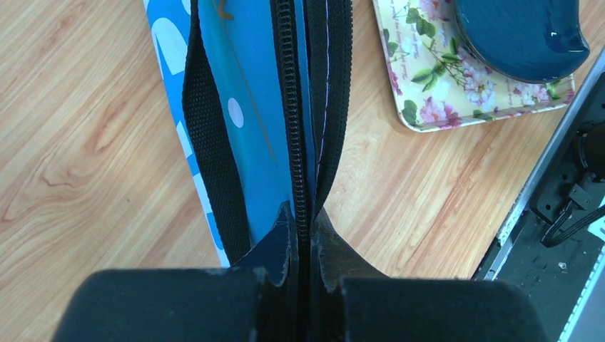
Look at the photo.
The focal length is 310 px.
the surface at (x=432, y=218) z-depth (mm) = 310
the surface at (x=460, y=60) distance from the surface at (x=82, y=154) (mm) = 369
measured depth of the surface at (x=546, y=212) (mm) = 326
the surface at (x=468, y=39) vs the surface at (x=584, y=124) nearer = surface at (x=468, y=39)
